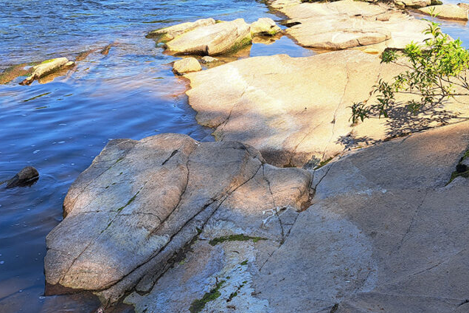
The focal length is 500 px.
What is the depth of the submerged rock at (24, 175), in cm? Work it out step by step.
Opposite edges: (7, 188), (35, 168)
Physical span: about 40.0 cm
Span in the image = sqrt((35 - 7)^2 + (188 - 168)^2) = 34 px
Depth = focal length * physical span / span in the image = 500 * 40.0 / 34 = 588.2 cm
